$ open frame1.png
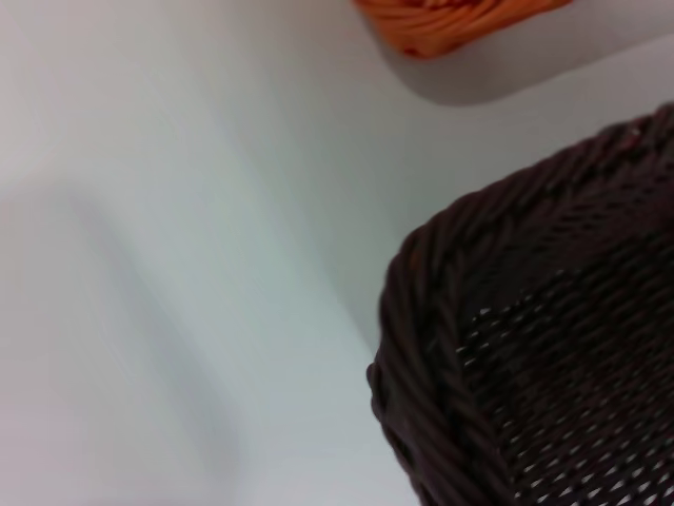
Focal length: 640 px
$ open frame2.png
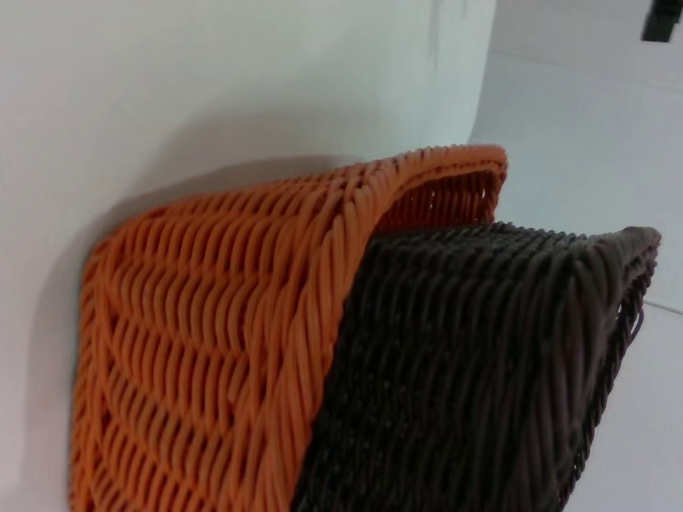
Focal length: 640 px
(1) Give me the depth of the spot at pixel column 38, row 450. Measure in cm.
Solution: about 23.0 cm
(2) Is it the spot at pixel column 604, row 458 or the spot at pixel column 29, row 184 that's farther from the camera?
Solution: the spot at pixel column 604, row 458
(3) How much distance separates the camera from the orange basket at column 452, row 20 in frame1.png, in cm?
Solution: about 22.9 cm
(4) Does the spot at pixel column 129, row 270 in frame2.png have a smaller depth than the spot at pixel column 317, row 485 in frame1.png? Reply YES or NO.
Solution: YES
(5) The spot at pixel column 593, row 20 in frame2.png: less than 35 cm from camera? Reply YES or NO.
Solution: NO
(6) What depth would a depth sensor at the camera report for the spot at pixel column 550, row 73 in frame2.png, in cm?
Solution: about 75.2 cm
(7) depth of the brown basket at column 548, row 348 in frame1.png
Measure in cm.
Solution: about 29.8 cm
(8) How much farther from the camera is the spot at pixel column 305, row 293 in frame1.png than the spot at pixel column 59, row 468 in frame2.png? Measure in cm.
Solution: 5.3 cm
